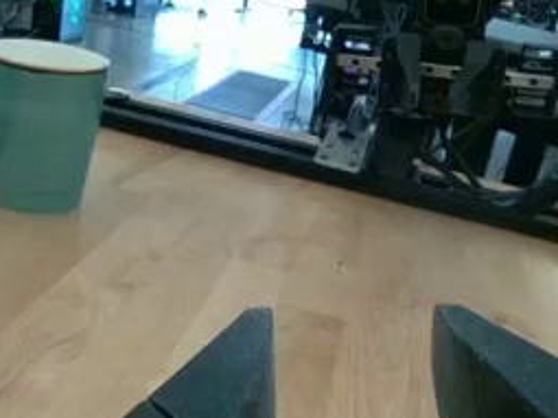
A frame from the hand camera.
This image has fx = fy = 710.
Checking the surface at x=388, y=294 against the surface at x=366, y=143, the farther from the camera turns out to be the surface at x=366, y=143.
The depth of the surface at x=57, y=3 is 4.717 m.
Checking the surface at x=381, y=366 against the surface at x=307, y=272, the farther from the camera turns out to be the surface at x=307, y=272.
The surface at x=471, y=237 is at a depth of 0.681 m.
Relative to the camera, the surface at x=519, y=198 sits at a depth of 0.731 m.
